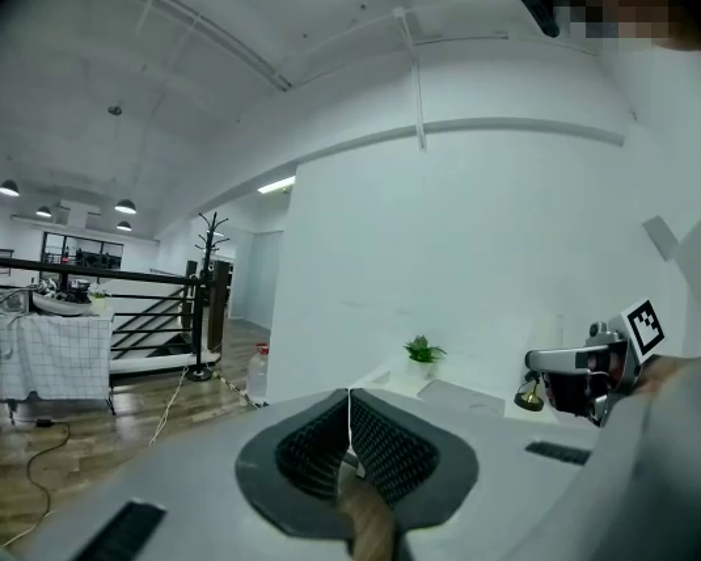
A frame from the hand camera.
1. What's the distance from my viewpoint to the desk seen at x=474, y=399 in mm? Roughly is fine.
~501mm
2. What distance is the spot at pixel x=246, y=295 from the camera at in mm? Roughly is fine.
~4864mm
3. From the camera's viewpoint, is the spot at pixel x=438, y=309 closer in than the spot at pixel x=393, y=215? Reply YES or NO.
YES
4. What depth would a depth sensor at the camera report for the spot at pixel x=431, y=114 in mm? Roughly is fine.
~969mm
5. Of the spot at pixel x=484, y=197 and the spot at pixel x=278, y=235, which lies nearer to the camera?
The spot at pixel x=484, y=197
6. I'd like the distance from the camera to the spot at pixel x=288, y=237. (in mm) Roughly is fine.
~1496mm
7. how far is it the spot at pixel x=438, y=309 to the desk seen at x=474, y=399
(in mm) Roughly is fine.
~465mm
